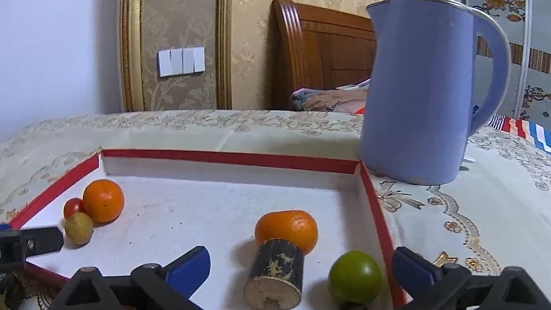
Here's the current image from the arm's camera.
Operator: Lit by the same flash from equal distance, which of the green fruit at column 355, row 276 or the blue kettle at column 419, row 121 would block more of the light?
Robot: the blue kettle
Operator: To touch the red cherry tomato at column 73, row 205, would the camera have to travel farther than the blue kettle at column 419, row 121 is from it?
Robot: no
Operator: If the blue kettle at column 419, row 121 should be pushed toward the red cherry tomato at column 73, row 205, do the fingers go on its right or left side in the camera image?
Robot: right
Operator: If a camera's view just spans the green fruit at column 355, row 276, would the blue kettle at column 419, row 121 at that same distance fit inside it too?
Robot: no
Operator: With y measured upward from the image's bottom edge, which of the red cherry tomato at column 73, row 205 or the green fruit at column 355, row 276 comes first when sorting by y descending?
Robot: the red cherry tomato
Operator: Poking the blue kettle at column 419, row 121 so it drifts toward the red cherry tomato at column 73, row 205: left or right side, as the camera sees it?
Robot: right
